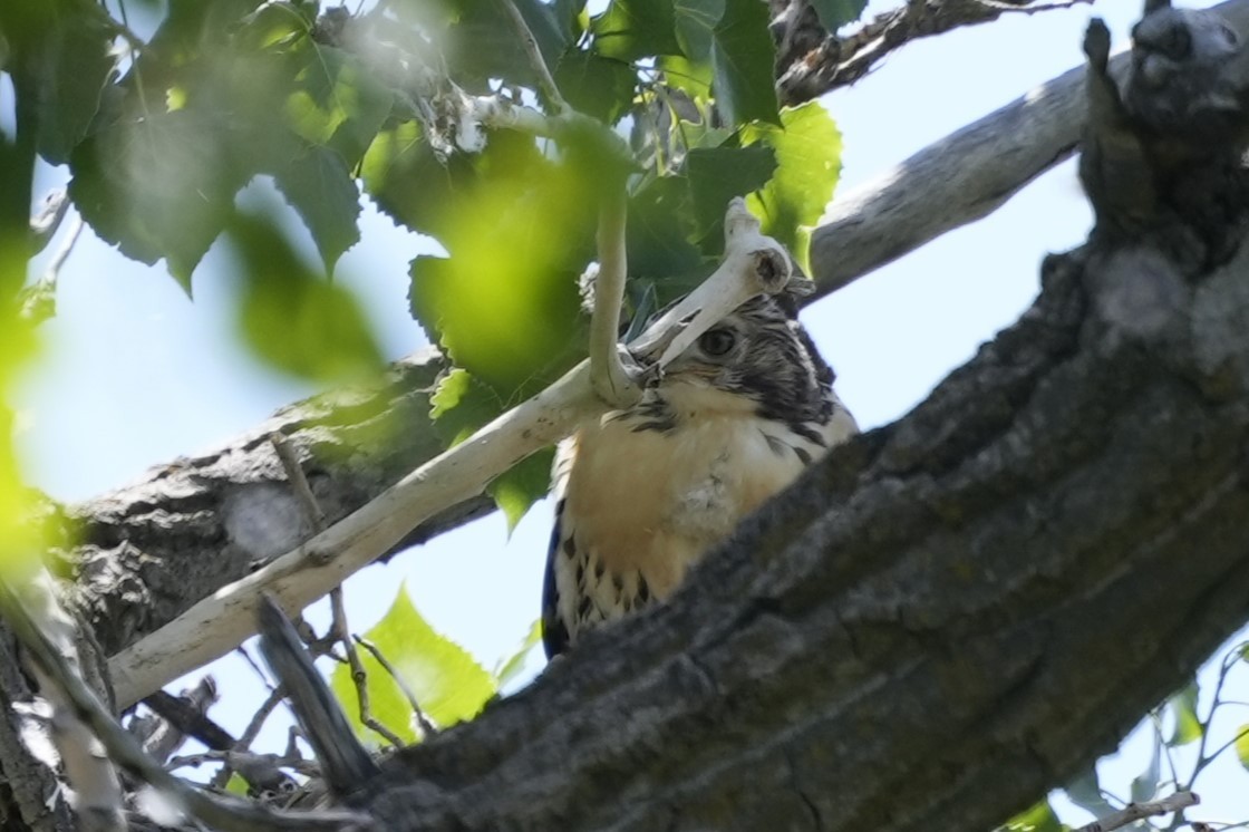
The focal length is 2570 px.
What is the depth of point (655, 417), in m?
1.532
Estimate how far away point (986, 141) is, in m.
1.615
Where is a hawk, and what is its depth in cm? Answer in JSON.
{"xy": [685, 466], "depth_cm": 150.1}
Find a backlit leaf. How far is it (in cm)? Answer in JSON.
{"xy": [797, 174], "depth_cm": 134.3}
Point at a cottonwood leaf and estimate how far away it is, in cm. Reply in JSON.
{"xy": [419, 674], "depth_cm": 147.2}
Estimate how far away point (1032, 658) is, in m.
0.903
